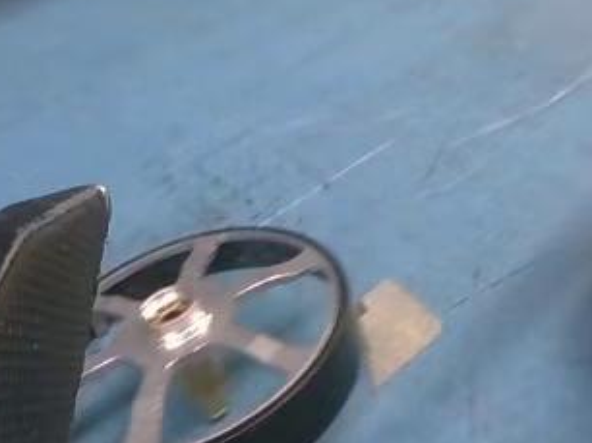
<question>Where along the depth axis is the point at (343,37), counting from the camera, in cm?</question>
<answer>Around 34 centimeters.</answer>
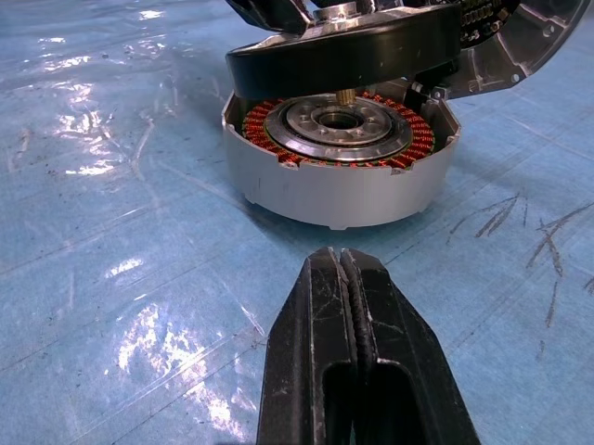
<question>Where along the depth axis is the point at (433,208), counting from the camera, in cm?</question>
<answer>Around 15 centimeters.</answer>
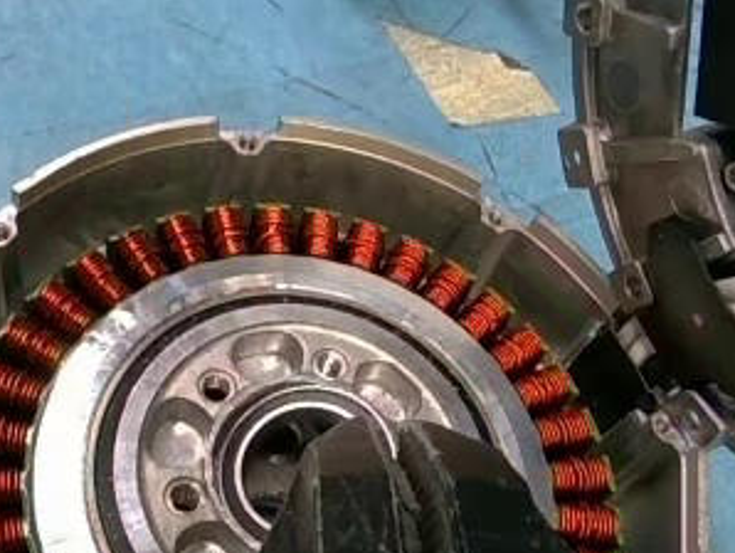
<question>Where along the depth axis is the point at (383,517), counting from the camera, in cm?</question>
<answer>Around 8 centimeters.</answer>
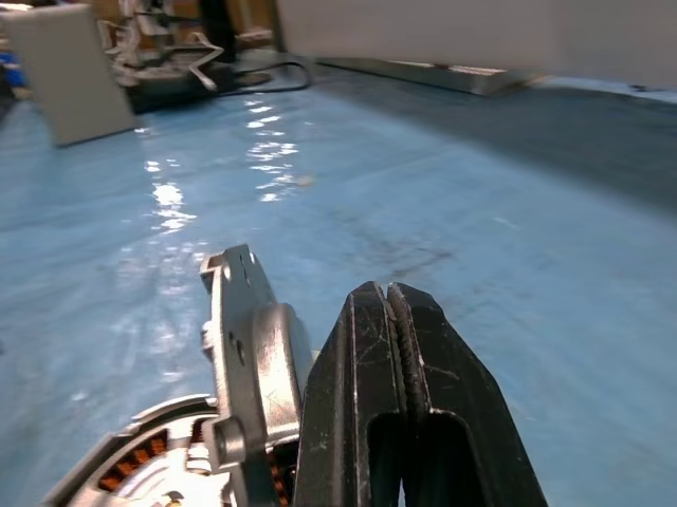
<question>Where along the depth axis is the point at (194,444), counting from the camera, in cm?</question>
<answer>Around 14 centimeters.</answer>
